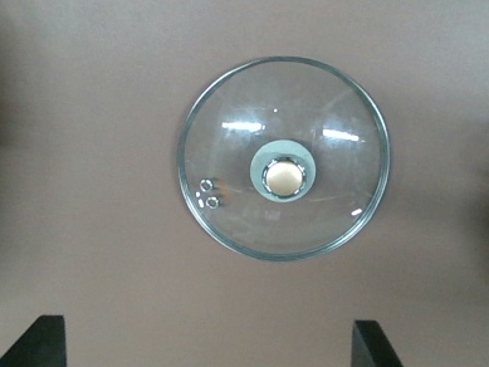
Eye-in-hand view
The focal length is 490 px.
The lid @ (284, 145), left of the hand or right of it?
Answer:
right
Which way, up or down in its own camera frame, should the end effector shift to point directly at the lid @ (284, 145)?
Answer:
up
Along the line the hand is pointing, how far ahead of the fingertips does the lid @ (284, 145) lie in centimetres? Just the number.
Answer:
36.6
